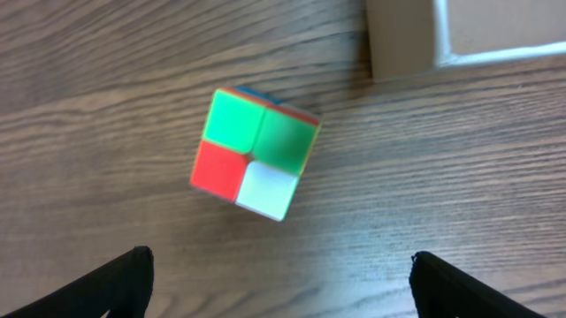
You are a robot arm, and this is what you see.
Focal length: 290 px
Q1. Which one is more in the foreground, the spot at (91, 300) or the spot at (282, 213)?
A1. the spot at (91, 300)

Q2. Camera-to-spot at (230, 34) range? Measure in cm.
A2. 17.0 centimeters

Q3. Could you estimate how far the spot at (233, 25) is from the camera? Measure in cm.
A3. 16.9 centimeters

